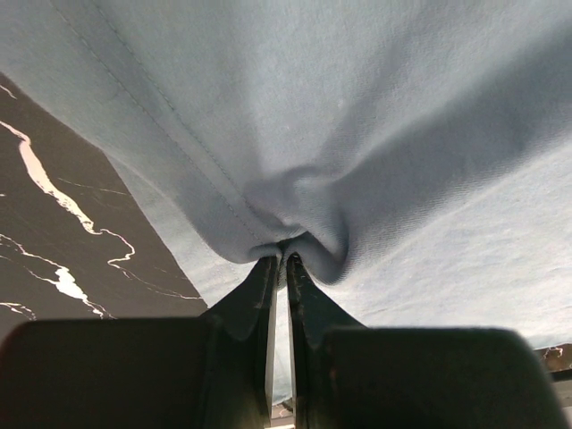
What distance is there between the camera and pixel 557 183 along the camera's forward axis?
0.151 metres

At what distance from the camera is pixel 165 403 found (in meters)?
0.035

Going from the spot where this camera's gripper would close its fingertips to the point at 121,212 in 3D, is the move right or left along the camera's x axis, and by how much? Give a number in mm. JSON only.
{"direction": "left", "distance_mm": 67}

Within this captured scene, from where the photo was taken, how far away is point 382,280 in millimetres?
197

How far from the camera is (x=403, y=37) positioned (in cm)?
10.3

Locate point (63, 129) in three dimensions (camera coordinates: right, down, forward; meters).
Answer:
(-0.075, -0.030, 0.116)

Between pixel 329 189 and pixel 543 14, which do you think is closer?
pixel 543 14

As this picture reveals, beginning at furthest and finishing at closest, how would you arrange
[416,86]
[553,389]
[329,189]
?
1. [329,189]
2. [416,86]
3. [553,389]

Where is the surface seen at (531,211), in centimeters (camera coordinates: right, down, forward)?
(11.4, -0.3, 16.2)

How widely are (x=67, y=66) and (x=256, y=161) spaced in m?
0.063

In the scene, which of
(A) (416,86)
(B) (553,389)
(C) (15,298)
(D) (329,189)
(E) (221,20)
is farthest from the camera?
(C) (15,298)

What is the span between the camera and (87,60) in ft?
0.312

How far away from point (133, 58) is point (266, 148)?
0.162 feet

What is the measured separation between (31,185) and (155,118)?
0.206ft

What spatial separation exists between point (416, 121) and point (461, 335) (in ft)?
0.346

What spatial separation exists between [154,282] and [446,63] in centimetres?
16.4

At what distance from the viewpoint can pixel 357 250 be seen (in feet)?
0.509

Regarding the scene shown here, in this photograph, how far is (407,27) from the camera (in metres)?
0.102

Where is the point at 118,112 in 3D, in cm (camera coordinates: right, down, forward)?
(-5.2, -3.3, 10.7)

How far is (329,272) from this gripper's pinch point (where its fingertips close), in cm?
2.9

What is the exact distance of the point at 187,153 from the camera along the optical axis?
4.70 inches

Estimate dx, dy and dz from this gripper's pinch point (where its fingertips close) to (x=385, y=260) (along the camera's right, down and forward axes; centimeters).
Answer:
(5.4, 0.3, 3.4)

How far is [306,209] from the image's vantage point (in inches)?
5.59

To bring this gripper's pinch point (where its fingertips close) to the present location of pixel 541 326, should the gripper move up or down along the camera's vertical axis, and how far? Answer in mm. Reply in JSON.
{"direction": "down", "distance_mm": 63}

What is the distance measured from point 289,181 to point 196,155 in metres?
0.036

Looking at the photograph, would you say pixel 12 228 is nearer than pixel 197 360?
No

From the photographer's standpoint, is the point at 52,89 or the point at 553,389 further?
the point at 52,89
